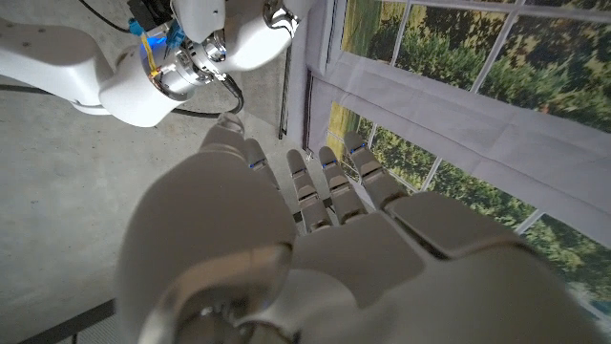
I'm trying to figure out if the point at (72, 325) or the point at (363, 70) is closer to the camera. Which?

the point at (363, 70)

Looking at this photo, is the point at (284, 85) or the point at (499, 116) farther from where the picture was taken?

the point at (284, 85)

How far is the point at (284, 85) located from the point at (101, 243)?

1036 mm

Which object lies further away from the lens, the point at (46, 214) or the point at (101, 243)?

the point at (101, 243)

What depth does the camera see the point at (320, 116) at?

833 mm

I'd like to know the distance between the point at (46, 214) and the point at (363, 70).

1193 mm

